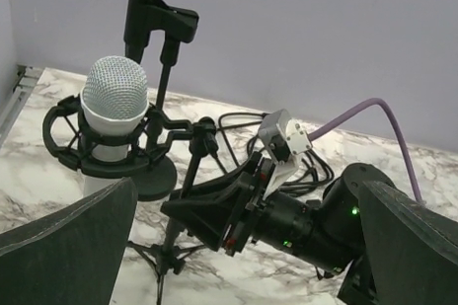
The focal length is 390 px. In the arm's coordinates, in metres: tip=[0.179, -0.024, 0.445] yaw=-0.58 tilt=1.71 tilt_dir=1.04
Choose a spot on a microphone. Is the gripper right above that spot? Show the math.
Microphone: pixel (113, 97)
Spot straight below the gripper: below the image
Gap right in the image ~ -0.081 m
Gap up in the image ~ 0.130 m
Image right, in the arm's axes = (cos(yaw), sin(yaw)) = (cos(-0.58), sin(-0.58)) = (0.836, -0.548)
Image up, in the arm's axes = (-sin(yaw), cos(yaw)) = (0.548, 0.836)
Move = gap right * image right + gap up * image up = -0.081 * (0.836, -0.548) + 0.130 * (0.548, 0.836) = (0.004, 0.153) m
Goal = tip + move = (0.179, -0.024) + (0.004, 0.153) = (0.183, 0.129) m
Distance to move = sqrt(0.004**2 + 0.153**2) = 0.153 m
Lined up (within 0.02 m)? 0.153 >= 0.02, so no
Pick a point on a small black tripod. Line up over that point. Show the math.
Small black tripod: pixel (166, 258)
Spot straight below the gripper: below the image
Gap right in the image ~ -0.004 m
Gap up in the image ~ 0.180 m
Image right, in the arm's axes = (cos(yaw), sin(yaw)) = (cos(-0.58), sin(-0.58)) = (0.836, -0.548)
Image up, in the arm's axes = (-sin(yaw), cos(yaw)) = (0.548, 0.836)
Move = gap right * image right + gap up * image up = -0.004 * (0.836, -0.548) + 0.180 * (0.548, 0.836) = (0.095, 0.153) m
Goal = tip + move = (0.179, -0.024) + (0.095, 0.153) = (0.274, 0.129) m
Distance to move = sqrt(0.095**2 + 0.153**2) = 0.180 m
Already lined up (within 0.02 m)? 0.180 >= 0.02, so no
